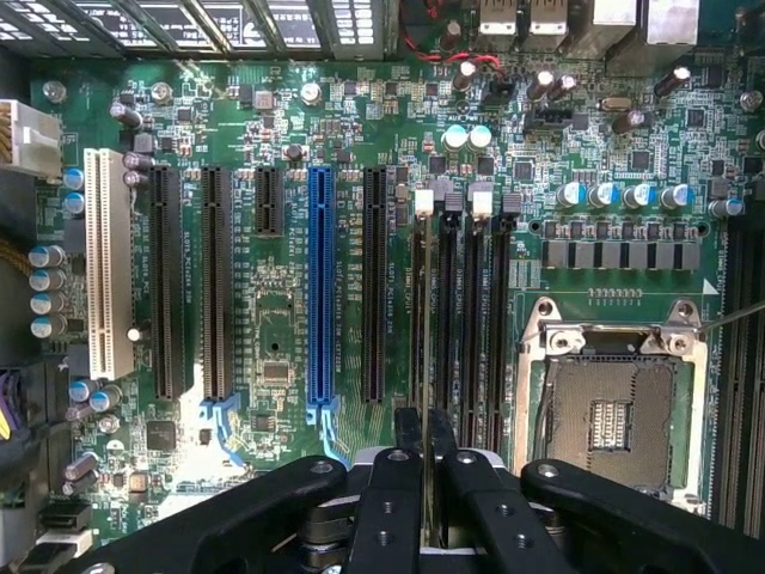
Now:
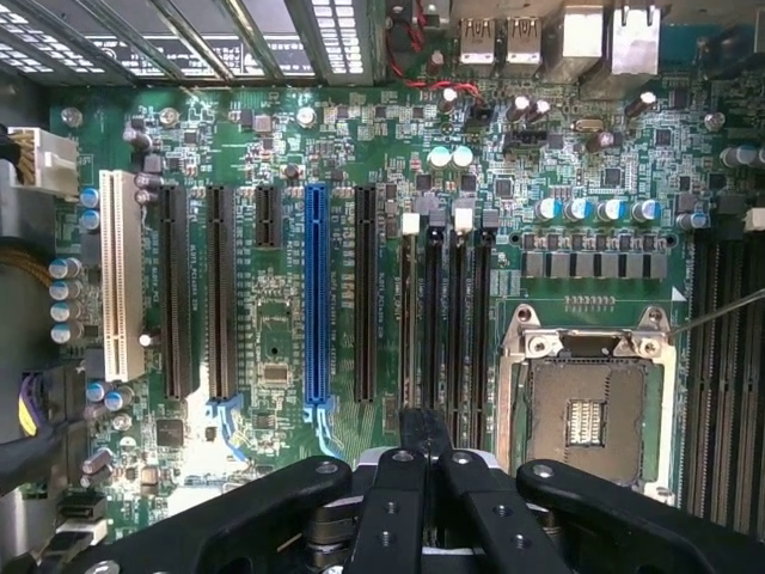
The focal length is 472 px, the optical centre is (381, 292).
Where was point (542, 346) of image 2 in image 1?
[564, 342]
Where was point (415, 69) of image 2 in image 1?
[428, 44]
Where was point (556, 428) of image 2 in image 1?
[578, 431]
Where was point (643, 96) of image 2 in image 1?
[677, 71]
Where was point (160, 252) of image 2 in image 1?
[151, 240]
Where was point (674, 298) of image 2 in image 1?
[706, 291]
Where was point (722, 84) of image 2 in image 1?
[759, 60]
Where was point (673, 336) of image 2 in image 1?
[705, 332]
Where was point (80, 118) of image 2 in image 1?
[64, 93]
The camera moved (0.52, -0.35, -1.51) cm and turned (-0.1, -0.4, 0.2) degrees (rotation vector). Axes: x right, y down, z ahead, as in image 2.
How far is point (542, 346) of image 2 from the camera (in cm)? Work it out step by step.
Same point in image 1: (564, 342)
Lens distortion: small
With the camera's turn undone = (564, 342) rotated by (0.1, 0.4, -0.2) degrees = (568, 341)
Shift in x = 568 - 542 = 26 px
Pixels from centre = 568 - 381 = 187 px
Depth = (focal length · move right - pixels from centre · move ahead) / shift = (472 · 0.52 - 187 · (-1.51)) / 26 = (245.44 - (-282.37)) / 26 = 527.81 / 26 = 20.3 cm
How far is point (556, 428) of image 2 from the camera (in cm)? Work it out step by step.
Same point in image 1: (578, 431)
Lens distortion: small
With the camera's turn undone = (578, 431) rotated by (0.1, 0.4, -0.2) degrees = (582, 430)
Shift in x = 582 - 556 = 26 px
Pixels from centre = 582 - 381 = 201 px
Depth = (focal length · move right - pixels from centre · move ahead) / shift = (472 · 0.52 - 201 · (-1.51)) / 26 = (245.44 - (-303.51)) / 26 = 548.95 / 26 = 21.1 cm
